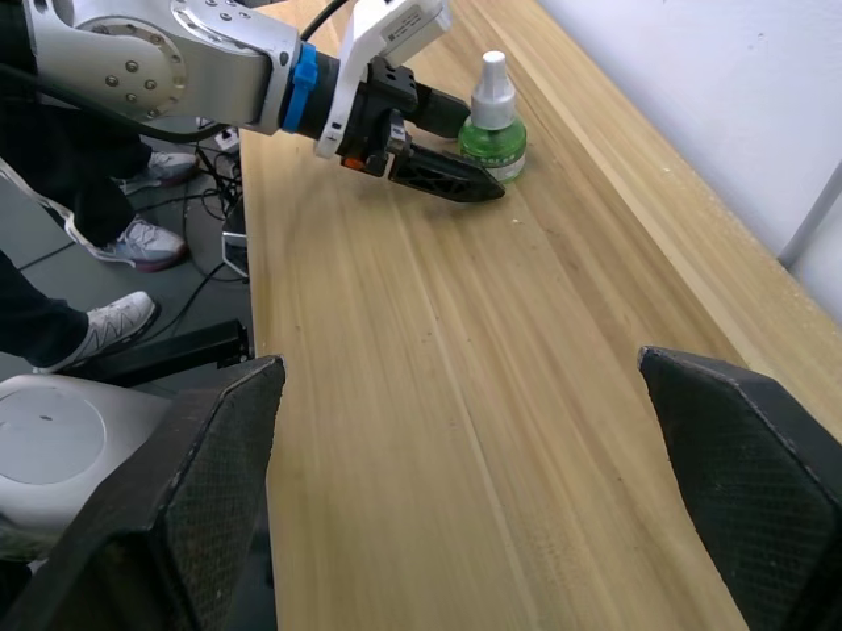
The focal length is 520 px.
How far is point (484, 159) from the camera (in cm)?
32.8
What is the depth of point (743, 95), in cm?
29.3
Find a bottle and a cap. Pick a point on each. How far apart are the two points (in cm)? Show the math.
Bottle: at (492, 137), depth ~ 31.9 cm
Cap: at (492, 99), depth ~ 30.2 cm
Gap across the image ~ 1.7 cm
Depth gap = 31.9 - 30.2 = 1.7 cm
Distance = sqrt(gap across the image**2 + depth gap**2) = sqrt(1.7**2 + 1.7**2) = 2.4 cm
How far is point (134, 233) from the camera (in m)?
1.15
